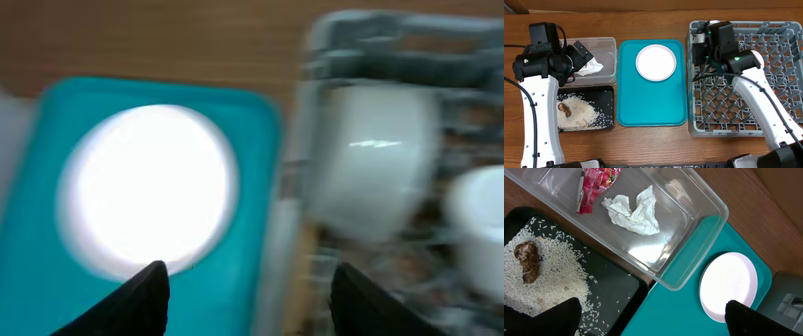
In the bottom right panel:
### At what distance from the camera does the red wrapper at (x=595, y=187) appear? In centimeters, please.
approx. 27.4 centimeters

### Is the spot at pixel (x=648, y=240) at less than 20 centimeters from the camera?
no

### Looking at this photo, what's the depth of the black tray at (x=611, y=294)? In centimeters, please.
approx. 32.5 centimeters

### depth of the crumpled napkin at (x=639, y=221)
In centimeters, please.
approx. 29.9 centimeters

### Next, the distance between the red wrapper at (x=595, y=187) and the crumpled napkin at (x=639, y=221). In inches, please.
approx. 4.0 inches

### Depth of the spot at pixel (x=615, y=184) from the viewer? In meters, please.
approx. 0.312 meters

